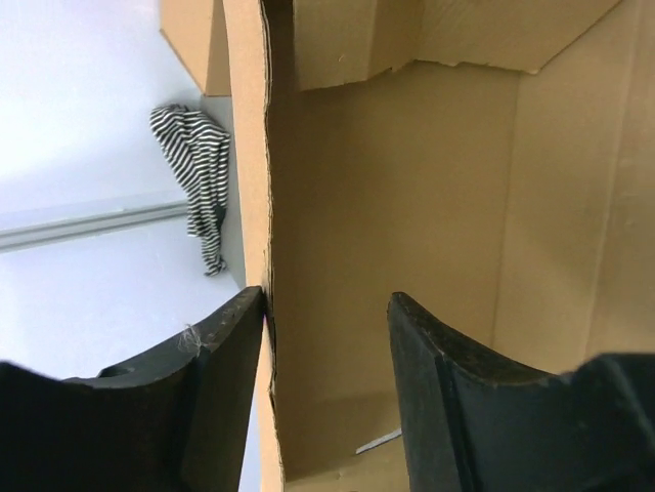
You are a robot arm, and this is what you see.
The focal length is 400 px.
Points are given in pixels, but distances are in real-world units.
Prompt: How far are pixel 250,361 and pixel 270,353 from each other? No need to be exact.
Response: 0.02 m.

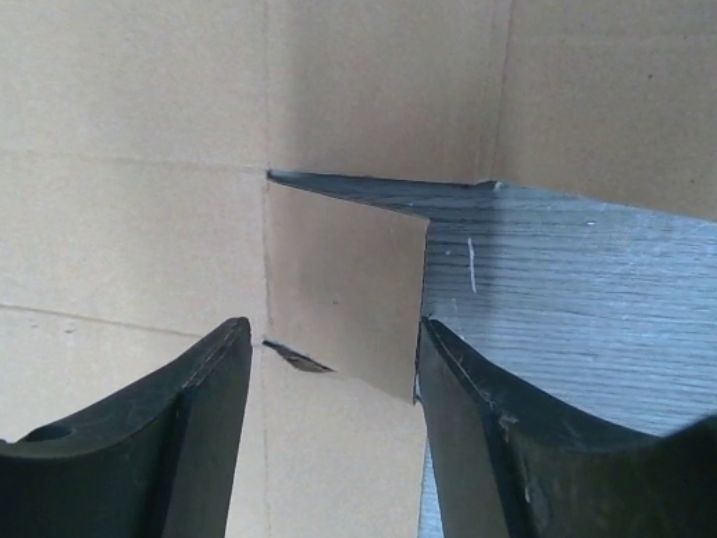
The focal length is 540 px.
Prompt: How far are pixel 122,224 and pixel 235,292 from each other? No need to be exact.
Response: 0.05 m.

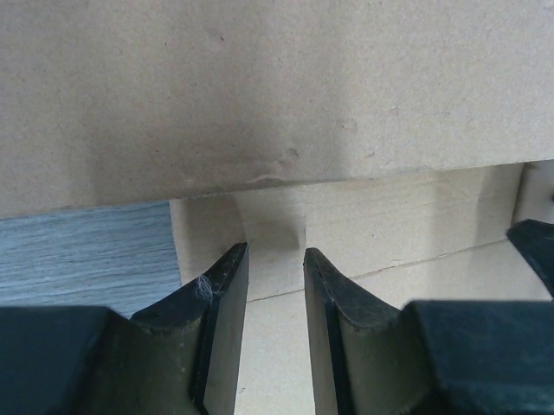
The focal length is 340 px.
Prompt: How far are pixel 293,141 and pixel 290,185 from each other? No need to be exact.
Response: 0.01 m.

